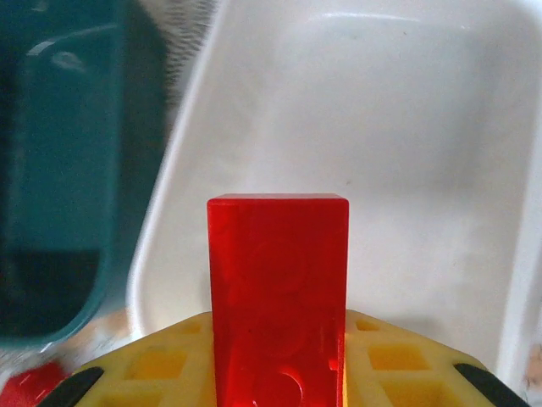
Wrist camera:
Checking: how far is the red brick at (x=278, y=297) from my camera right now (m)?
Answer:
It's roughly 0.074 metres from the lens.
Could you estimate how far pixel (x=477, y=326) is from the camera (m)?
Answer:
Estimated at 0.174 metres.
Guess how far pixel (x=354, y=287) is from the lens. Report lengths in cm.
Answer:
About 19.1 centimetres from the camera.
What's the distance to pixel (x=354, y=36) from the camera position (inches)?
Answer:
It's about 8.2 inches away.
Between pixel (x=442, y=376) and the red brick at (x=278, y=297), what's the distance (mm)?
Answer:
Best guess: 34 millimetres.
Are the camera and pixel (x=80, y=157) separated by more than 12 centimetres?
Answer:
yes
